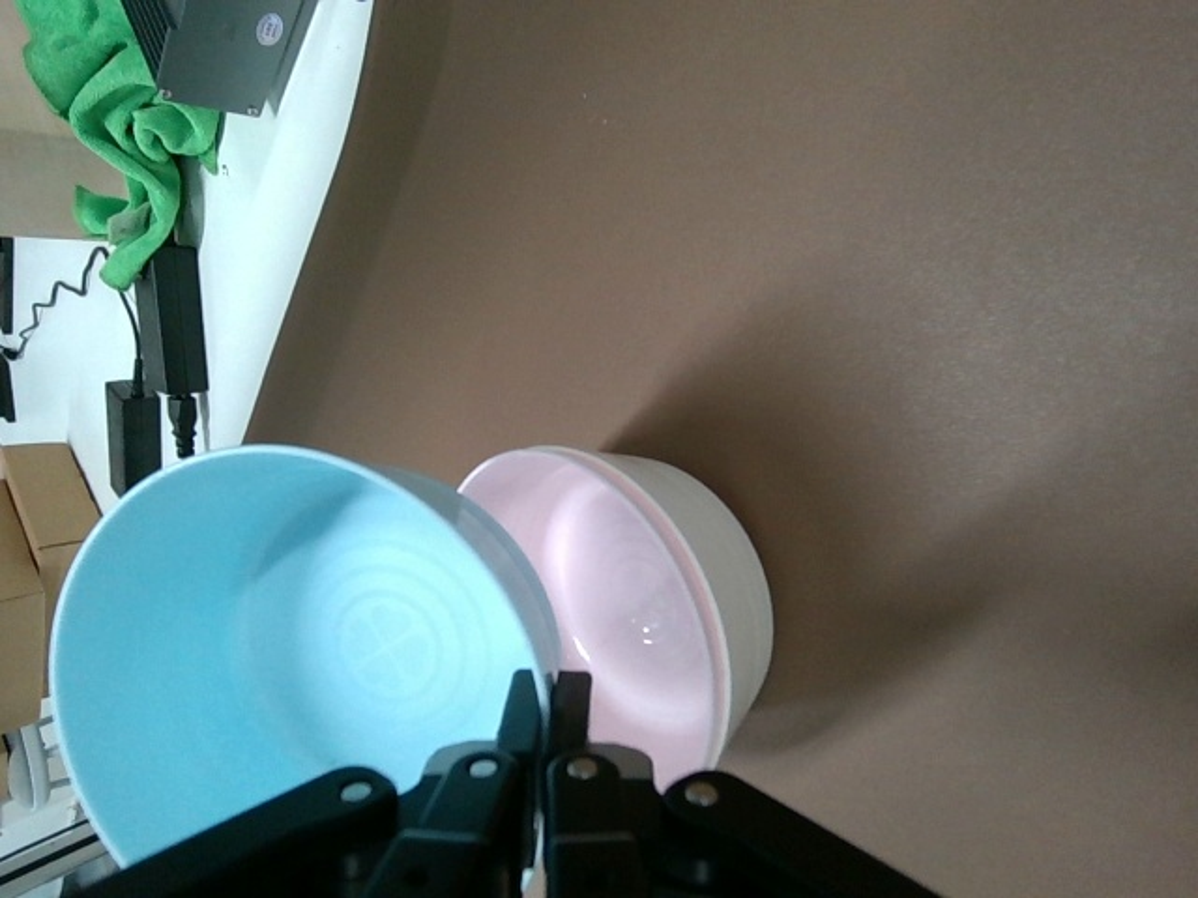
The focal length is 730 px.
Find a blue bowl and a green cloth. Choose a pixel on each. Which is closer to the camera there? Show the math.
Blue bowl: pixel (285, 616), depth: about 20.2 cm
Green cloth: pixel (85, 60), depth: about 47.4 cm
Depths: 20.2 < 47.4
Closer to the camera: blue bowl
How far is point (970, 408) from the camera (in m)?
0.19
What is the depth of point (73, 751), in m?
0.16
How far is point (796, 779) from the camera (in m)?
0.24
